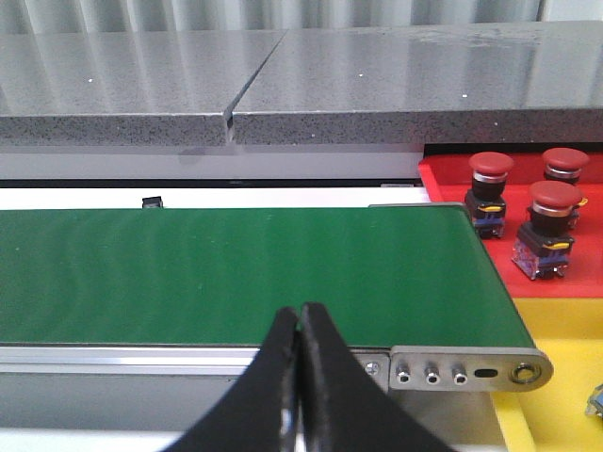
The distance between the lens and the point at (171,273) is 12.0 in.
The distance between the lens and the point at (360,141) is 20.3 in.
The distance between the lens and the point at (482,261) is 12.0 in.
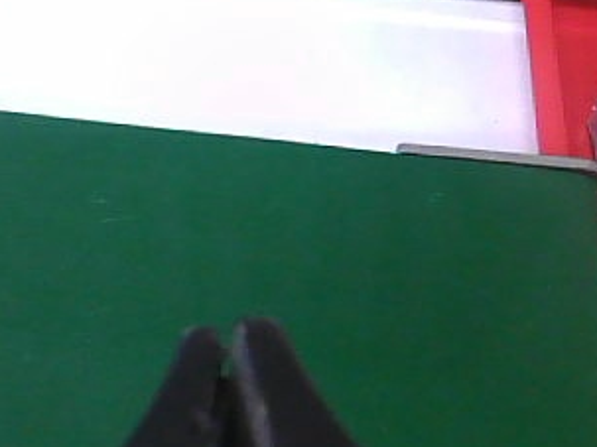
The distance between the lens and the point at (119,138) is 14.1 in.
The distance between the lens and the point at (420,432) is 12.1 in.
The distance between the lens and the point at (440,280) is 13.3 in.
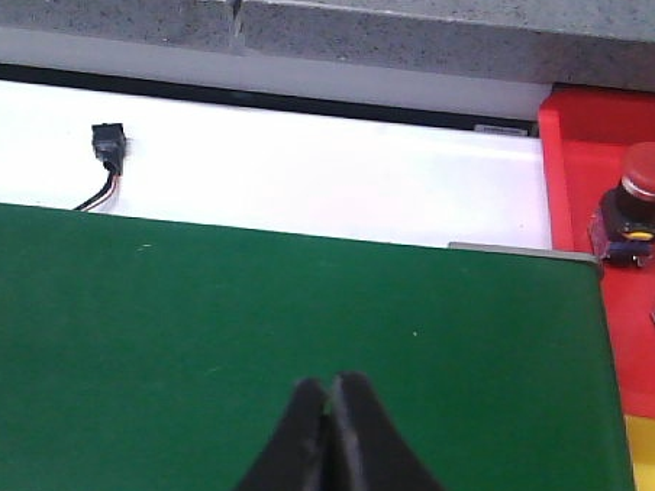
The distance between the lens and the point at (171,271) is 13.8 in.
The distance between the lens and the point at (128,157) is 19.6 in.
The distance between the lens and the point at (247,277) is 13.8 in.
